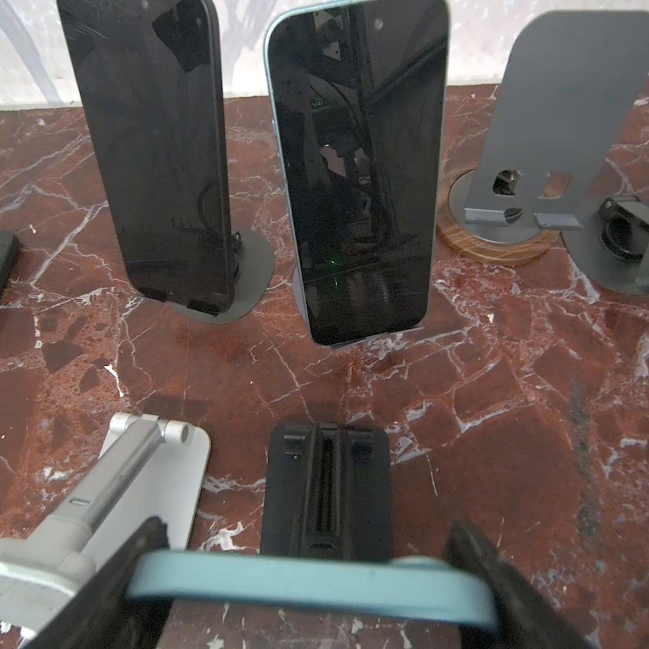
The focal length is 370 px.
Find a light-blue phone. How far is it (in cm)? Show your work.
Pixel: (302, 585)
Endpoints: (137, 567), (493, 598)
Span in pixels = sqrt((493 - 137)**2 + (598 - 567)**2) = 357 px
Physical span ~ 6.7 cm
Distance = focal length * physical span / span in pixels = 370 * 6.7 / 357 = 6.9 cm
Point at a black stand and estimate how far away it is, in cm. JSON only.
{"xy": [325, 483], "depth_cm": 17.0}
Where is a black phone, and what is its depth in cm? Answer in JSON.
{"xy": [150, 151], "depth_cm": 17.7}
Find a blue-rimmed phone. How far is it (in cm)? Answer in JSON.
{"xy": [365, 174], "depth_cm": 16.3}
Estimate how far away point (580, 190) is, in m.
0.223
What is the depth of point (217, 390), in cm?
24.3
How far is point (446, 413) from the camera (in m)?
0.224
